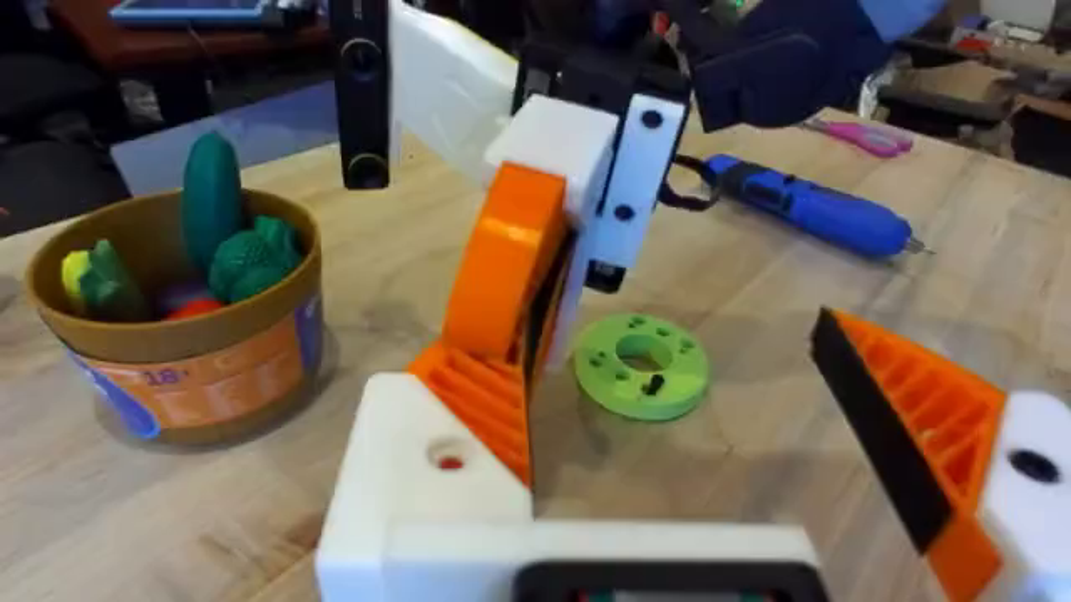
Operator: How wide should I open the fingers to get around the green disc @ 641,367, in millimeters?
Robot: approximately 86 mm
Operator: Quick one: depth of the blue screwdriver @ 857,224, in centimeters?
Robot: approximately 55.1 cm
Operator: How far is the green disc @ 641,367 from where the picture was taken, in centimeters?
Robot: approximately 41.8 cm
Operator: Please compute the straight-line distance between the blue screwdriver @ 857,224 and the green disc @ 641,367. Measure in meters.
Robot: approximately 0.281 m
